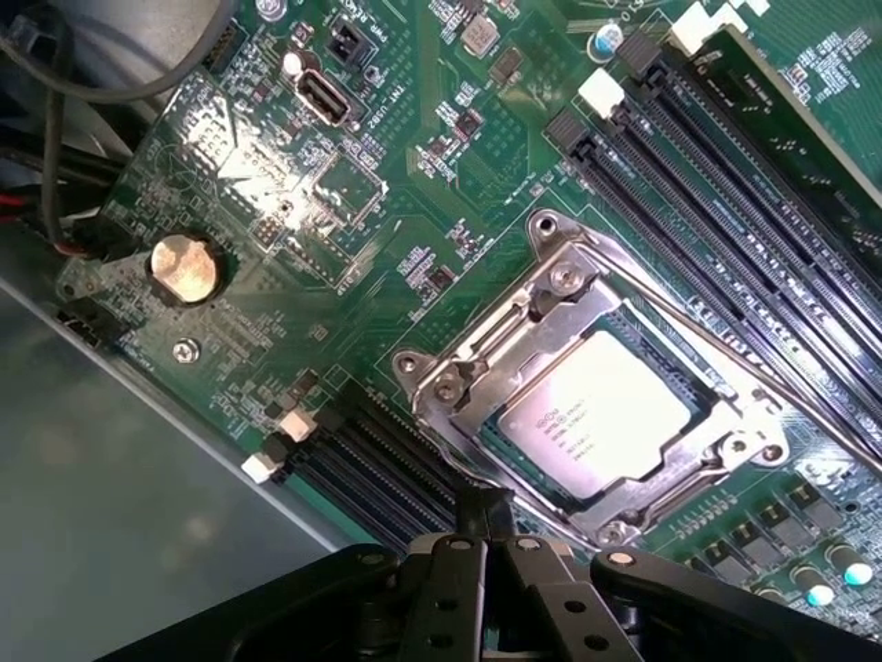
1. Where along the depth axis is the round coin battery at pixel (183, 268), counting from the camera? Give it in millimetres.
156 mm
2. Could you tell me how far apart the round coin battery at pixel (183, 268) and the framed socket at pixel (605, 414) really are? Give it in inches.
5.0 in
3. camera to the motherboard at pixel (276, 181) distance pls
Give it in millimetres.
149 mm
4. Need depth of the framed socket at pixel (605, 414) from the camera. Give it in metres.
0.153 m
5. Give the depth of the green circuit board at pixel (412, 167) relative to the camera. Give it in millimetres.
144 mm
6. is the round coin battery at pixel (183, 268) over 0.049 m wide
no
